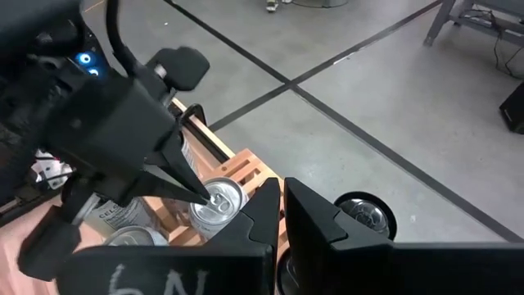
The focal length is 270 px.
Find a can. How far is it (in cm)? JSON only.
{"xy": [211, 216], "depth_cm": 26.5}
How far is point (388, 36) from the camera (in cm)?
258.6
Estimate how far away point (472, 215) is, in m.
1.42
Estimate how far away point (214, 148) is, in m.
0.68
